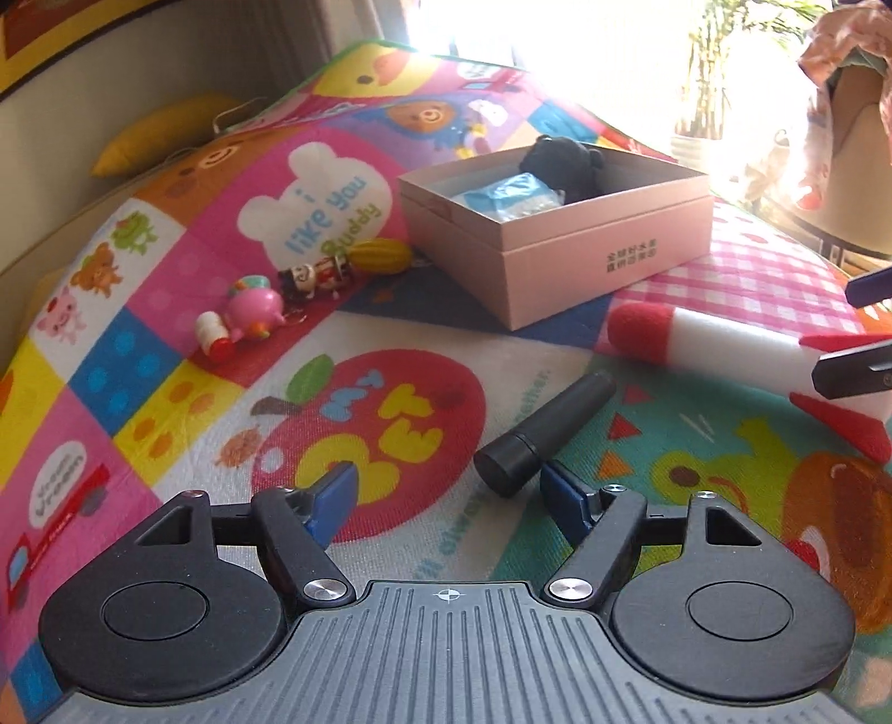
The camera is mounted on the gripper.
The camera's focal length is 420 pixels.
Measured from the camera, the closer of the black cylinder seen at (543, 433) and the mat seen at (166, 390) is the black cylinder.
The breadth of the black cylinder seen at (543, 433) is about 1.9 cm.
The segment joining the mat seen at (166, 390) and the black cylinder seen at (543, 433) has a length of 29.0 cm.
